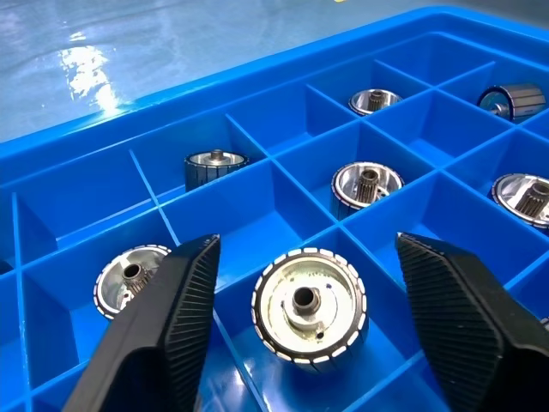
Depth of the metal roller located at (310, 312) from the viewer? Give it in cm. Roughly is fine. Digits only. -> 11
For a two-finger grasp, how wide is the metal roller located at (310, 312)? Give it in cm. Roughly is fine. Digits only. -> 4
